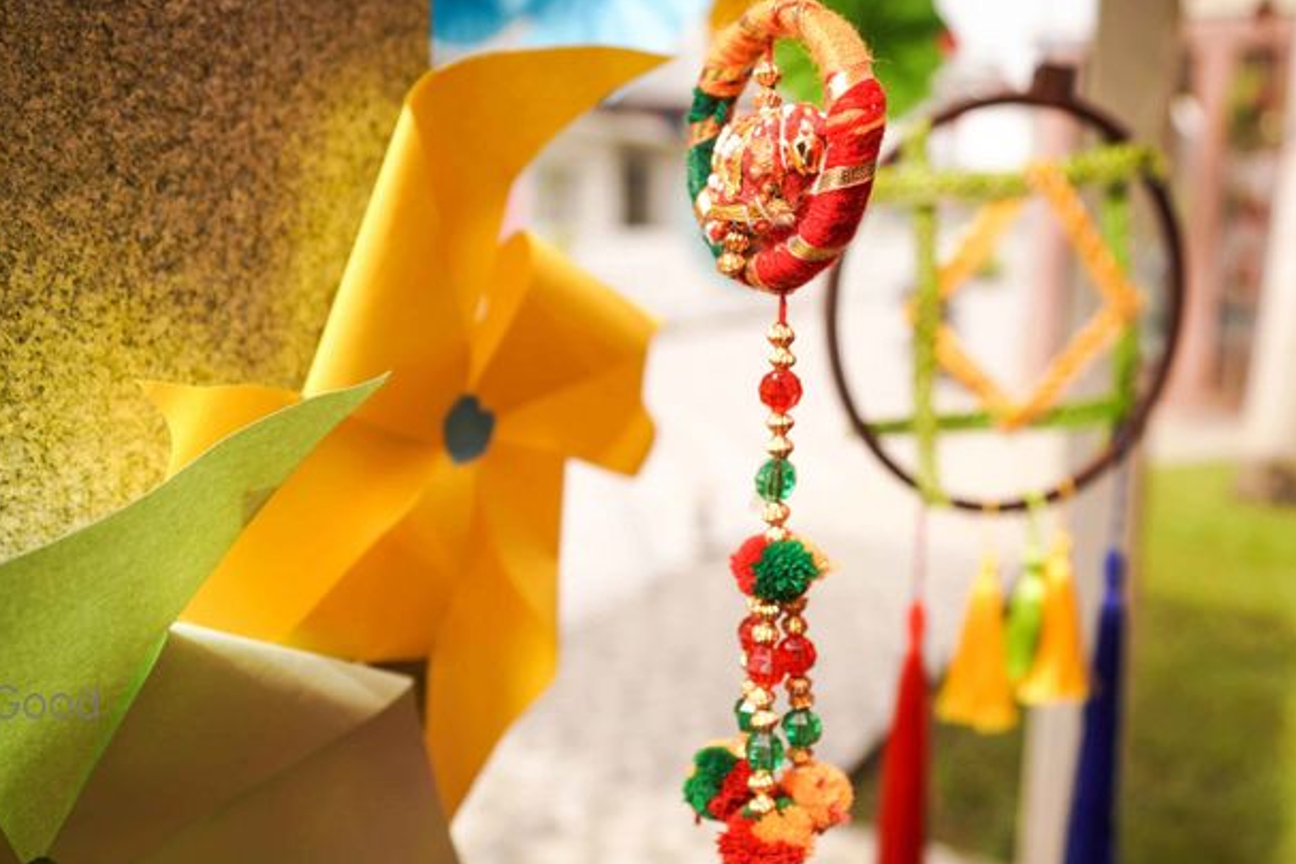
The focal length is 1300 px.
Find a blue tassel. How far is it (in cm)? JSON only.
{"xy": [1100, 756], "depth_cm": 69.3}
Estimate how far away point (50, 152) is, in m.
0.306
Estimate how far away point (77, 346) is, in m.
0.318
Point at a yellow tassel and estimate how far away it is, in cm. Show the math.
Pixel: (981, 662)
Endpoints: (974, 728), (989, 555)
Size in the image = sqrt((989 - 974)^2 + (728 - 555)^2) = 174 px
Actual size ≈ 8.2 cm
Distance from the camera = focal length * actual size / size in the image = 1300 * 8.2 / 174 = 61.3 cm
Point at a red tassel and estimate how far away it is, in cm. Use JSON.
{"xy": [904, 824], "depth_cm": 62.9}
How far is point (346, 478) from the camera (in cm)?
33.4
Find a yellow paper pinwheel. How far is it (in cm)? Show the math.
Pixel: (445, 414)
Endpoints: (445, 798), (522, 56)
Size in the image = sqrt((522 - 445)^2 + (798 - 56)^2) = 746 px
Actual size ≈ 19.9 cm
Distance from the camera = focal length * actual size / size in the image = 1300 * 19.9 / 746 = 34.7 cm
